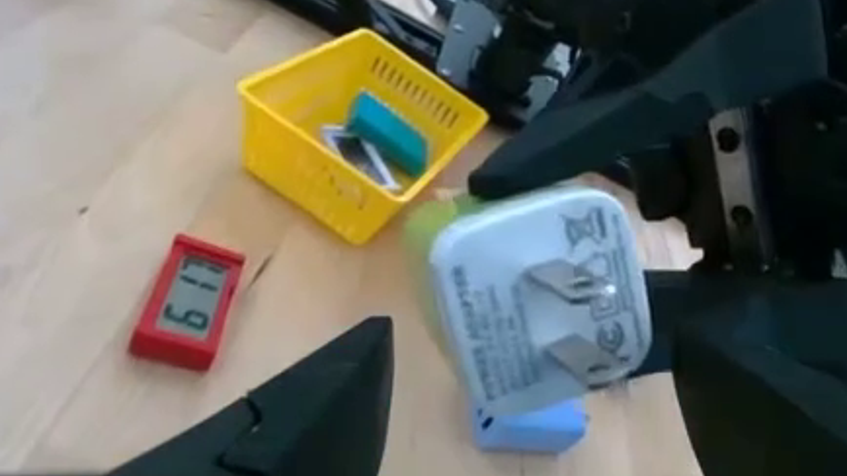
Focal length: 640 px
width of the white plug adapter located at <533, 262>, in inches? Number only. 1.3
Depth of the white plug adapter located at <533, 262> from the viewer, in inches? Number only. 3.9
